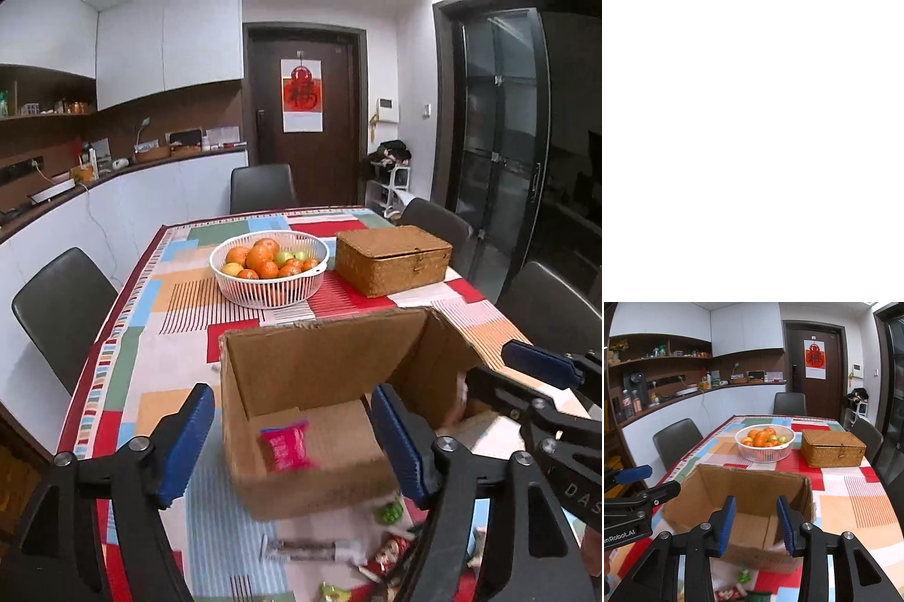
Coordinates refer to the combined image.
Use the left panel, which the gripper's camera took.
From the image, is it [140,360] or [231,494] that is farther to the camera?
[140,360]

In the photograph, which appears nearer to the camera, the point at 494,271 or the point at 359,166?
the point at 494,271

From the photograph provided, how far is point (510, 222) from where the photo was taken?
1247 millimetres

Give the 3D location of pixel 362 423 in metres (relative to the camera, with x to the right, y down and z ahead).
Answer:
(0.079, 0.155, 0.333)

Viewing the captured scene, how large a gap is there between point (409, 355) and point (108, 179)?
1.849m

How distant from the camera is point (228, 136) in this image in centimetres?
177.7

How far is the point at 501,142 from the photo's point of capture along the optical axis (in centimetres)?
112.6

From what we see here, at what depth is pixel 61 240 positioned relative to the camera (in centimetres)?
89.2

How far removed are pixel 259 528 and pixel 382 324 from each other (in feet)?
0.845

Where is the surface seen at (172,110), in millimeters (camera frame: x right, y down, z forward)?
(-912, -1410, 1578)

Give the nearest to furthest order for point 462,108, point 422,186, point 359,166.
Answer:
point 462,108
point 422,186
point 359,166

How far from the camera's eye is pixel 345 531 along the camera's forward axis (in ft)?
0.731

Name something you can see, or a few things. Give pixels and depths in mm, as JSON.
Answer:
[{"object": "patchwork tablecloth", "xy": [185, 297], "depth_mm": 595}, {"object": "cardboard box", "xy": [310, 361], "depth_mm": 303}]

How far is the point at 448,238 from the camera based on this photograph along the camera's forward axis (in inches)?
30.09

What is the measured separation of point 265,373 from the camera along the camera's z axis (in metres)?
0.300

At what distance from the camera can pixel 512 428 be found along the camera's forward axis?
0.302 m

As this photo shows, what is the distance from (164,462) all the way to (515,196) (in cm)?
175.2

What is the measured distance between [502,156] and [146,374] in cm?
184.5
